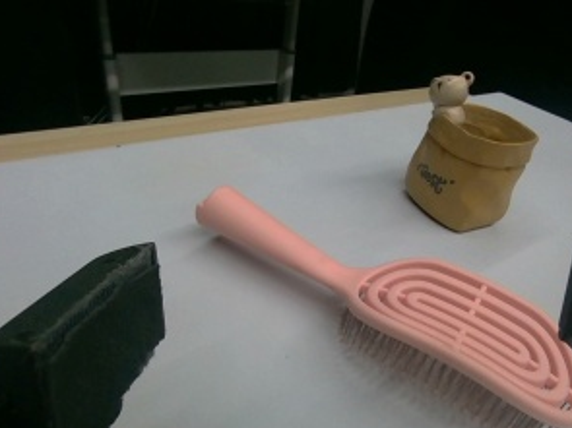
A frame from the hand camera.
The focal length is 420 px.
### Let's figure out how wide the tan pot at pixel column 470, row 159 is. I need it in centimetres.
About 7.7 cm, judging by the image.

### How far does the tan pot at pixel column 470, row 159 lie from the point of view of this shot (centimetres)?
The depth is 29.4 cm.

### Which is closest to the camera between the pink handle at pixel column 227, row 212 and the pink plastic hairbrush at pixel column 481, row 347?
Closer: the pink plastic hairbrush

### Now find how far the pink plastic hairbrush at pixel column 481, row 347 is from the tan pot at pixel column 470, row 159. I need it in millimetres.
149 mm or so.

